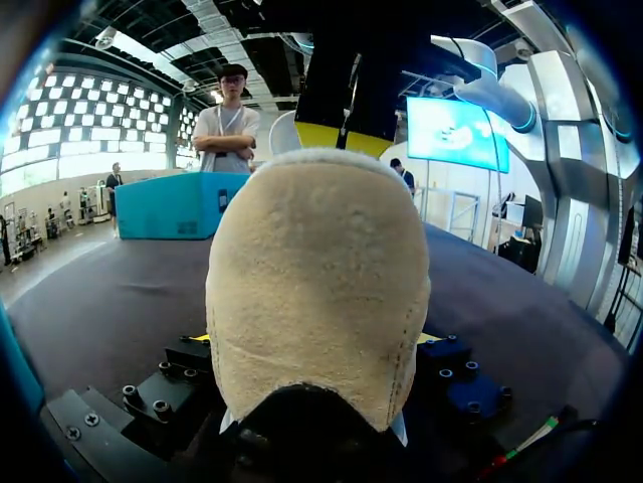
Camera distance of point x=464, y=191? ~2.746 m
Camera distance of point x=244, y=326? ~0.050 m
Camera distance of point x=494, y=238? ~2.235 m
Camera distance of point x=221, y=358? ~0.052 m
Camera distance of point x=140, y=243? ~0.357 m
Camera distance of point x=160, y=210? ~0.365 m
